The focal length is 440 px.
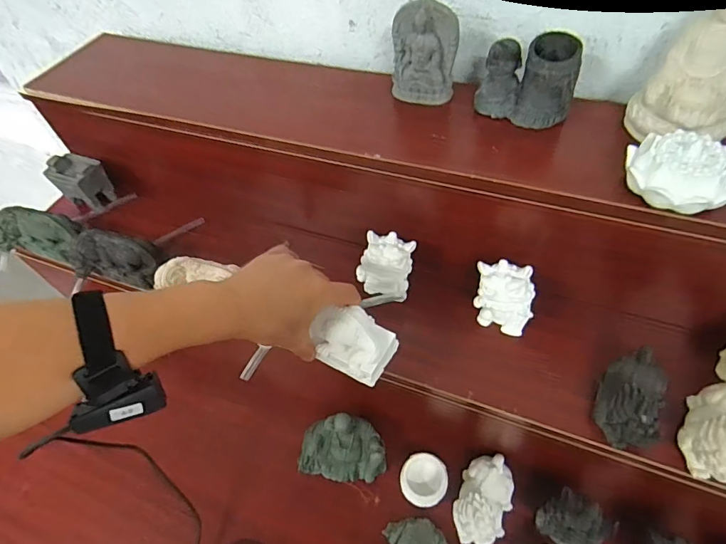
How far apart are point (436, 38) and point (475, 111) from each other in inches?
4.29

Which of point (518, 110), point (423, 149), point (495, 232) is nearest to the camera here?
point (518, 110)

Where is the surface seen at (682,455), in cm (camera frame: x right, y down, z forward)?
(35.4, 20.3, 48.8)

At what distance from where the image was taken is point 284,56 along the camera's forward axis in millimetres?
783

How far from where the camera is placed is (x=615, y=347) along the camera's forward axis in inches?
24.43

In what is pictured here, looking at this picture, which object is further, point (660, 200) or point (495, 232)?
point (495, 232)

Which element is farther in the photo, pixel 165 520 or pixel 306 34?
pixel 306 34

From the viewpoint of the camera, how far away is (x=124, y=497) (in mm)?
703

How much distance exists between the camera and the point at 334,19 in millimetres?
695

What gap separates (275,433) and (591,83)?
710mm

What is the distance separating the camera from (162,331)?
1.187 ft

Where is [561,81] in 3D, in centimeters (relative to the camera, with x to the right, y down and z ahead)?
(23.9, -22.9, 53.0)

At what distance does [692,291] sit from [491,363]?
294mm

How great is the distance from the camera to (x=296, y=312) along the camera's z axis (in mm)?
432

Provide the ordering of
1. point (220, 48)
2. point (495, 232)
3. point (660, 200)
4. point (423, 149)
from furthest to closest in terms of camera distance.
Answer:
point (220, 48)
point (423, 149)
point (495, 232)
point (660, 200)

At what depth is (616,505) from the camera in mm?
646

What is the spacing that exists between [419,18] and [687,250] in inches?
18.50

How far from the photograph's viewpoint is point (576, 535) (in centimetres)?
53.4

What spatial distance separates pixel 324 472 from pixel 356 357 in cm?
30.1

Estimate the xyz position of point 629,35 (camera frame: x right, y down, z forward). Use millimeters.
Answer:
(344, -305, 569)

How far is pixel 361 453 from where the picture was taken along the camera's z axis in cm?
67.1

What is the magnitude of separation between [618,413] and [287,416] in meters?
0.479
